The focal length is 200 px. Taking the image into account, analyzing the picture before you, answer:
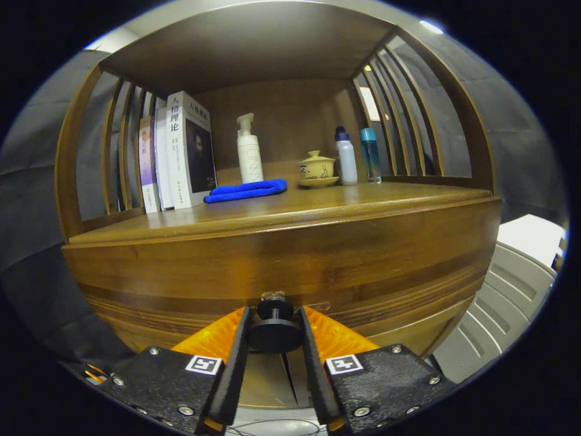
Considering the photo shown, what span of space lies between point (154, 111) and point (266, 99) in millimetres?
299

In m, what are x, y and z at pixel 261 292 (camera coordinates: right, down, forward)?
(-0.021, 0.065, 0.140)

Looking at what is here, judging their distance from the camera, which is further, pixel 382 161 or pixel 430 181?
pixel 382 161

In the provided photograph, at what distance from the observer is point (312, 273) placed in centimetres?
14.1

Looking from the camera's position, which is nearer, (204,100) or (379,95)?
(379,95)

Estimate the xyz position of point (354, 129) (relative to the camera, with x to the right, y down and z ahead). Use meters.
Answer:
(0.178, -0.276, 0.471)

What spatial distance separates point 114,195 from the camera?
0.236 metres

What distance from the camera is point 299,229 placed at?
0.138 metres

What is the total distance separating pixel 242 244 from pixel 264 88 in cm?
52.4

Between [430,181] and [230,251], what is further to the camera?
[430,181]

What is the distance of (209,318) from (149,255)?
80mm

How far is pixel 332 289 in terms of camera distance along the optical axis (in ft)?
0.469

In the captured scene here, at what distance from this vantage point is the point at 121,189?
259 mm

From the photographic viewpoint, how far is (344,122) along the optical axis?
46.6cm

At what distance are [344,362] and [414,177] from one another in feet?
1.204

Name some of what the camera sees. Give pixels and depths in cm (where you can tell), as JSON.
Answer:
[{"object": "white pump bottle", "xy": [249, 151], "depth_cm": 36.9}, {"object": "drawer knob", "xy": [275, 330], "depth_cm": 10.5}, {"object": "slim teal bottle", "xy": [370, 155], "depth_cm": 40.4}, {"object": "folded blue cloth", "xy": [246, 190], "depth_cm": 34.3}, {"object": "countertop", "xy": [353, 203]}, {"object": "saucer", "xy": [318, 183], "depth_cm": 38.0}]

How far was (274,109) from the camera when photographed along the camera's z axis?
17.74 inches

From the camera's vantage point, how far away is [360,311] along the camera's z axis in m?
0.145
